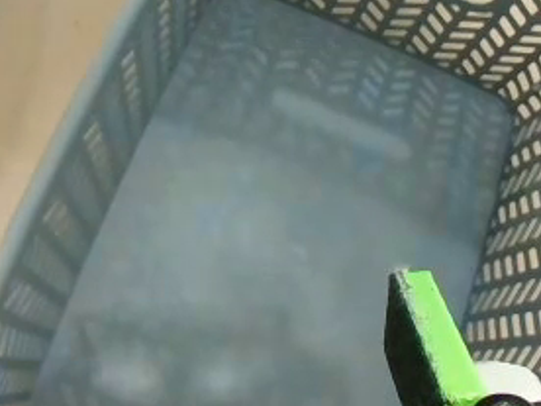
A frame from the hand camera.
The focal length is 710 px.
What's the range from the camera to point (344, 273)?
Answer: 37.5 cm.
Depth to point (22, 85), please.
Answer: 37.5 cm.
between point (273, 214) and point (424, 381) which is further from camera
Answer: Point (273, 214).
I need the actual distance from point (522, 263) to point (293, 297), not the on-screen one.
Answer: 11.8 cm.
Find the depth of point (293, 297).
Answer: 36.8 cm.
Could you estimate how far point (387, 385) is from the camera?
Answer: 36.4 cm.
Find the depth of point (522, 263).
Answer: 33.3 cm.
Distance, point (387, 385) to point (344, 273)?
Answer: 6.4 cm.
